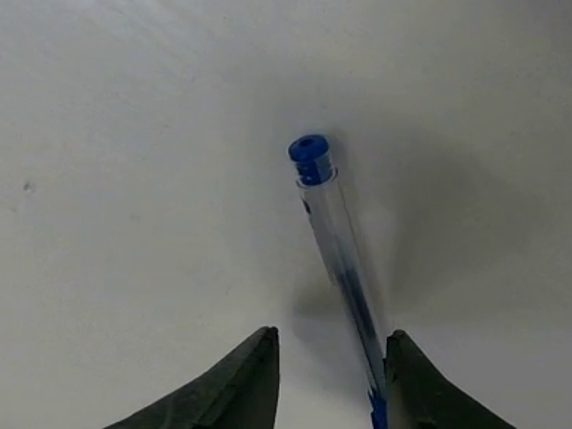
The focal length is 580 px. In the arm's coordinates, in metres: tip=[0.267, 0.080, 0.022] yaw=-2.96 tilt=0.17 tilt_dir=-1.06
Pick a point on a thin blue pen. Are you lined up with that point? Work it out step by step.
Thin blue pen: pixel (318, 177)
Going straight down, the gripper lands at: (333, 313)
Error right in the picture ≈ -0.002 m
Error up in the picture ≈ 0.047 m
Picture right, in the arm's axes = (cos(yaw), sin(yaw)) = (cos(-2.96), sin(-2.96)) = (-0.984, -0.181)
Picture up, in the arm's axes = (-sin(yaw), cos(yaw)) = (0.181, -0.984)
Move = error right × picture right + error up × picture up = -0.002 × (-0.984, -0.181) + 0.047 × (0.181, -0.984) = (0.010, -0.046) m
Target = tip + move = (0.267, 0.080) + (0.010, -0.046) = (0.277, 0.034) m
Length of the move = √(0.010² + (-0.046)²) = 0.047 m
Lined up (within 0.02 m)? 0.047 ≥ 0.02, so no
